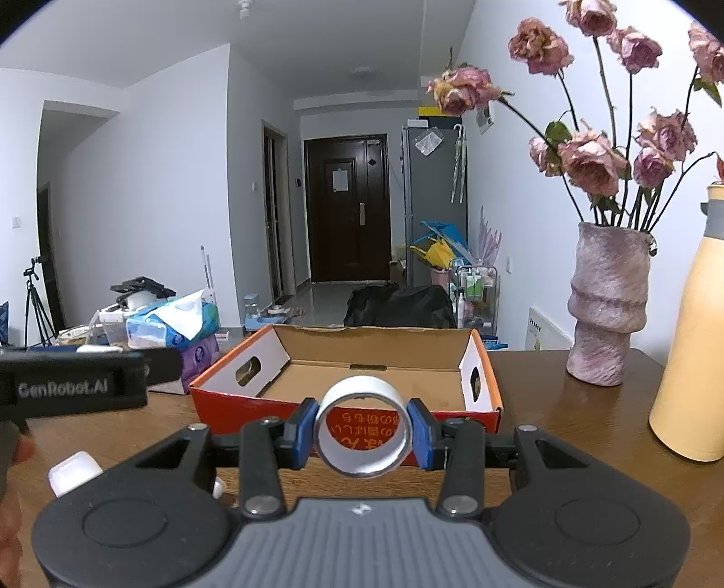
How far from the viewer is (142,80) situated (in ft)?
6.883

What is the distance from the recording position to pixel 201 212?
8.276 ft

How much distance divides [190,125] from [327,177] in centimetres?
240.6

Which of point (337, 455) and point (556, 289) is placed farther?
point (556, 289)

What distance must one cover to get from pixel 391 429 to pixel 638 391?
0.421m

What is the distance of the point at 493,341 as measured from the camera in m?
1.878

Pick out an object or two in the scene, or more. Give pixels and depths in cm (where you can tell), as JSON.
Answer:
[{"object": "pink vase", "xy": [605, 307], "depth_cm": 38.5}, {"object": "white tape roll", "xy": [364, 427], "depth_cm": 30.7}, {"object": "yellow flask", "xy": [692, 352]}]

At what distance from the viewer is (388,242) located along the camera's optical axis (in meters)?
4.658

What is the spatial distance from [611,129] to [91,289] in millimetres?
4271

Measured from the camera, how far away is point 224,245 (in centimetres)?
261.3

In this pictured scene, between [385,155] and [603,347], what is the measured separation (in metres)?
4.544

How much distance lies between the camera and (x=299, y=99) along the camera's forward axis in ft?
12.654

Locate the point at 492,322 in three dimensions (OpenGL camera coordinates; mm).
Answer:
(800, 28, -1991)

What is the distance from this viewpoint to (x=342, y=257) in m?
4.770

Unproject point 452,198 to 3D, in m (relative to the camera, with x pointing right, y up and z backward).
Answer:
(0.794, 1.139, -2.782)

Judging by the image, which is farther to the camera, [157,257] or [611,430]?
[157,257]

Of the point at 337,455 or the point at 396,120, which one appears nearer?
the point at 337,455

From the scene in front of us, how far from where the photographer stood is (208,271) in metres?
2.676
